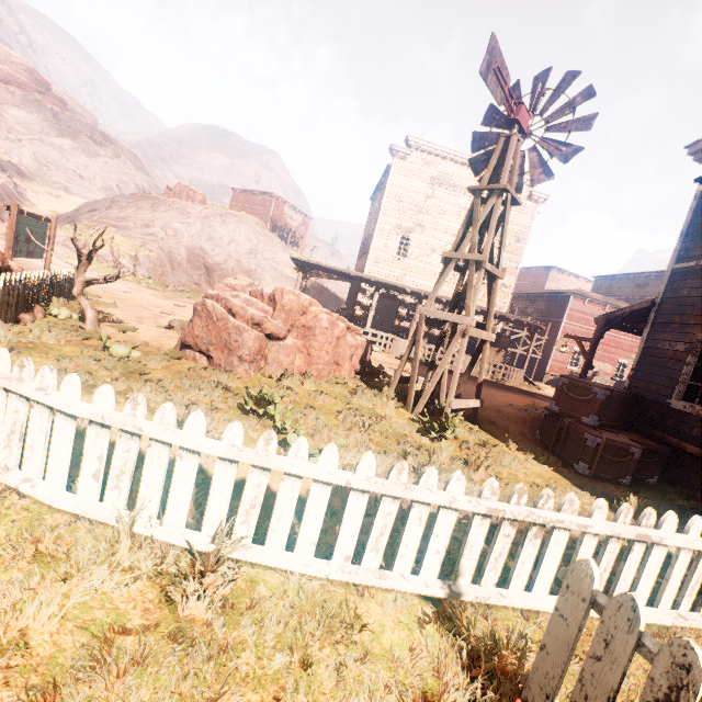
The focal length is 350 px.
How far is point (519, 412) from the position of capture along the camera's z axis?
32.7 ft

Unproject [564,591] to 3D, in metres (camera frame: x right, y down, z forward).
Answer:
(1.21, 1.37, 1.99)

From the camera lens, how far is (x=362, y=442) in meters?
5.22

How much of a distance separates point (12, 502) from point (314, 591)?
2.37m

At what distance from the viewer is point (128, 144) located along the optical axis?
7800 cm

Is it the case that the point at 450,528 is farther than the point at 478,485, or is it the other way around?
the point at 478,485

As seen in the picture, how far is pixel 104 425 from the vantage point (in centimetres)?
258

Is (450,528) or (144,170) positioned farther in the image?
(144,170)

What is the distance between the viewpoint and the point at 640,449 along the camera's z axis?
683 centimetres

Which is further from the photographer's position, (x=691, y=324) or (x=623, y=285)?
(x=623, y=285)

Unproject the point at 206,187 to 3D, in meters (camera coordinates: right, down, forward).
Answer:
(-31.54, -35.86, 76.75)

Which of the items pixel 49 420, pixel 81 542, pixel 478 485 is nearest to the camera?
pixel 81 542

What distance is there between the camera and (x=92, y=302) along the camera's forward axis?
36.6 feet

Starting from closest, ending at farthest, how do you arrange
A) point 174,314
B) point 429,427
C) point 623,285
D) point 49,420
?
point 49,420, point 429,427, point 174,314, point 623,285

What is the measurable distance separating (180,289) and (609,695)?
24774mm

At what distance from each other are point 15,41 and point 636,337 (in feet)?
429

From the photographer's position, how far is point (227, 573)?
2283 millimetres

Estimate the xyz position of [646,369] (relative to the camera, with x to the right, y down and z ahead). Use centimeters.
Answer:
(747, 46, 888)

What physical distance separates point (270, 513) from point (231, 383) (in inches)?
149

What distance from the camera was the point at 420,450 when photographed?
6047 millimetres

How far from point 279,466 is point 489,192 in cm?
841

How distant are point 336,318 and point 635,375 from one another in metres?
8.00

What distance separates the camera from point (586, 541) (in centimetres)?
289
